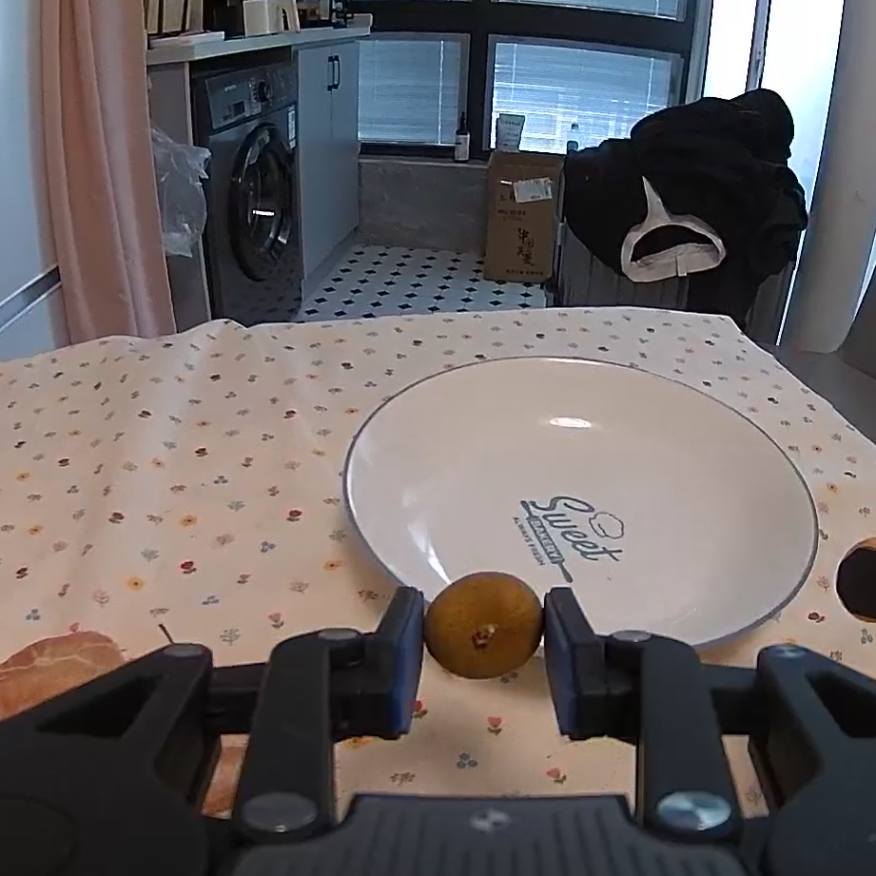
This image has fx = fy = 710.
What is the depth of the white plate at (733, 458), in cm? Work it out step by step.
Actual size ~ 20.6 cm
Opposite edges: (351, 445), (818, 540)
Size in the image = sqrt((818 - 351)**2 + (540 - 445)**2) = 477 px
Depth = focal length * actual size / size in the image = 710 * 20.6 / 477 = 30.7 cm
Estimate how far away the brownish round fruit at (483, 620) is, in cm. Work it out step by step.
Actual size ~ 2.2 cm
Opposite edges: (483, 572), (483, 679)
Size in the image = 679 - 572 = 107 px
Depth = focal length * actual size / size in the image = 710 * 2.2 / 107 = 14.6 cm
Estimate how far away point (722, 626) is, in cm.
24.8
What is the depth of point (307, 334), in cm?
48.5
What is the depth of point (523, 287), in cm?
248.2
